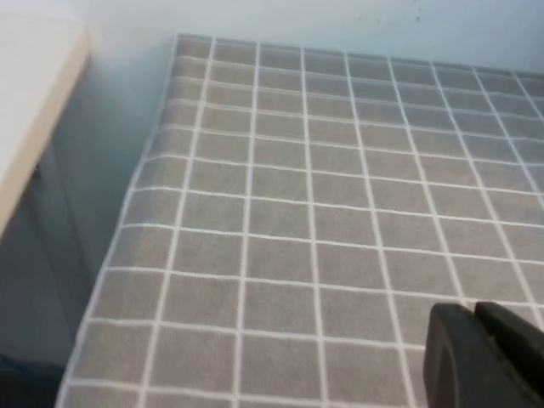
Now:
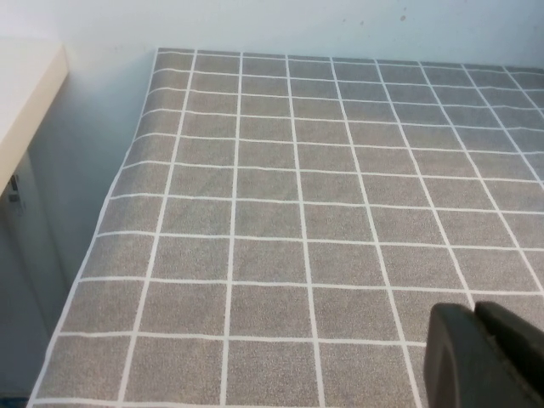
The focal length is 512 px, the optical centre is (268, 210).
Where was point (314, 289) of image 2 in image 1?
[321, 289]
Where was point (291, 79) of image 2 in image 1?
[306, 74]
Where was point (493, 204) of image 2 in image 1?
[492, 214]
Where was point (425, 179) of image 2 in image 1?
[429, 186]
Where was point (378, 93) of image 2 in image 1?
[389, 94]
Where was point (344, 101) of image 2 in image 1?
[356, 101]
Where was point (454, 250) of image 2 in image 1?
[452, 258]
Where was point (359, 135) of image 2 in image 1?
[368, 138]
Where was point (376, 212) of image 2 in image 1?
[382, 217]
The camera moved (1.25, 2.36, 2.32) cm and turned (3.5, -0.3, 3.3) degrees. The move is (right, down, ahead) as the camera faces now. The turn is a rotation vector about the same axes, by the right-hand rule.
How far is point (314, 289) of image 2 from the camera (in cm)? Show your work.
In image 1: (321, 289)
Lens distortion: small
With the camera's turn undone = (321, 289) rotated by (-3.5, 0.3, -3.3) degrees = (330, 318)
Parallax in y = 318 - 289 = 29 px
Pixels from centre = 318 - 210 = 108 px
Depth = (focal length · move down - pixels from centre · move ahead) / parallax = (512 · 2.36 - 108 · 2.32) / 29 = (1208.32 - 250.56) / 29 = 957.76 / 29 = 33.0 cm
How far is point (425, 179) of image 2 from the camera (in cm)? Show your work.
In image 1: (429, 186)
Lens distortion: small
With the camera's turn undone = (429, 186) rotated by (-3.5, 0.3, -3.3) degrees = (431, 208)
Parallax in y = 208 - 179 = 29 px
Pixels from centre = 208 - 210 = -2 px
Depth = (focal length · move down - pixels from centre · move ahead) / parallax = (512 · 2.36 - (-2) · 2.32) / 29 = (1208.32 - (-4.64)) / 29 = 1212.96 / 29 = 41.8 cm
